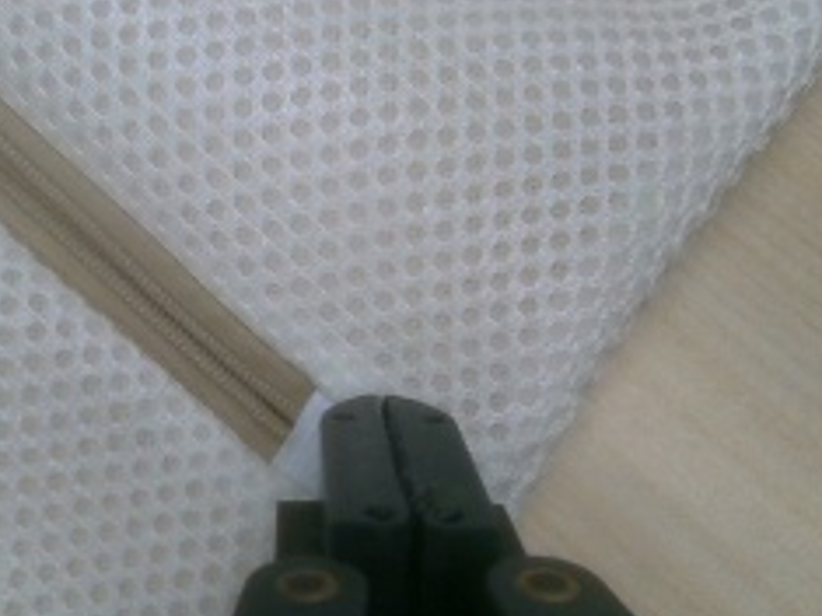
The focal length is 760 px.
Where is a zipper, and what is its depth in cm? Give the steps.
Location: (43, 211)
Edges: (25, 248), (89, 178)
Size in pixels = √((89 - 25)² + (248 - 178)²) = 95 px
Physical size ≈ 1.2 cm
Depth = focal length × physical size / size in pixels = 760 × 1.2 / 95 = 9.6 cm
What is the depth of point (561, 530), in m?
0.110
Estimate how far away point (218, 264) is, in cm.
9.7
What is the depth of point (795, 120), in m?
0.113
